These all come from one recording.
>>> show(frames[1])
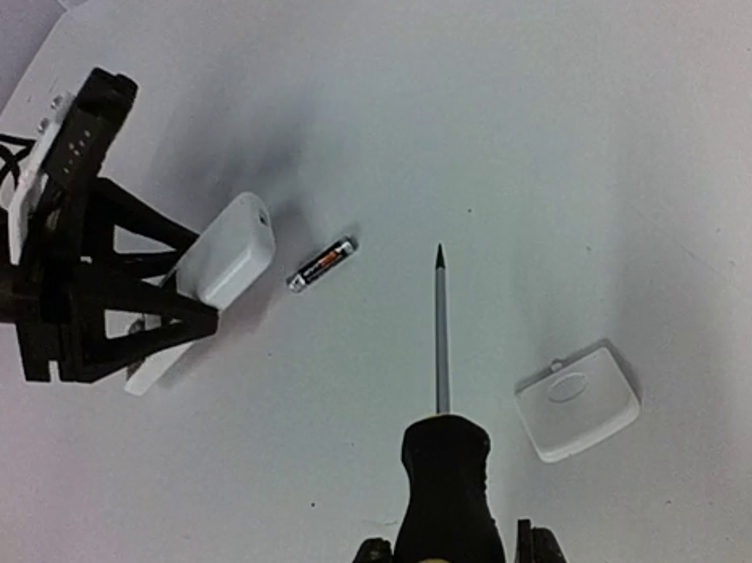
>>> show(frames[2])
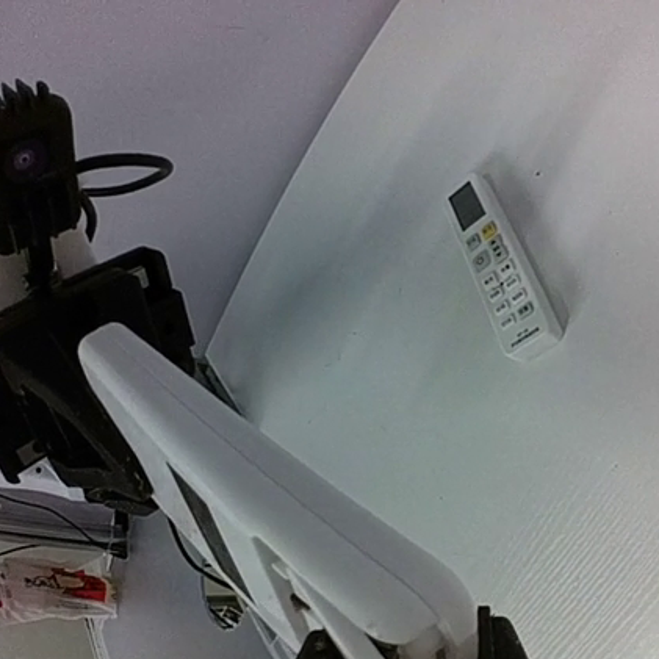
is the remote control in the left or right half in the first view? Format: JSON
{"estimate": "left"}
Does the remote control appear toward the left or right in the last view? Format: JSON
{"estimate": "right"}
